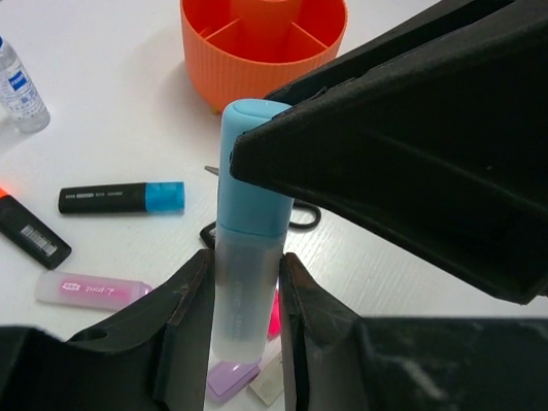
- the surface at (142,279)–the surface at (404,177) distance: 271mm
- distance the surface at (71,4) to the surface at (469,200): 511mm
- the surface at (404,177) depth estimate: 95mm
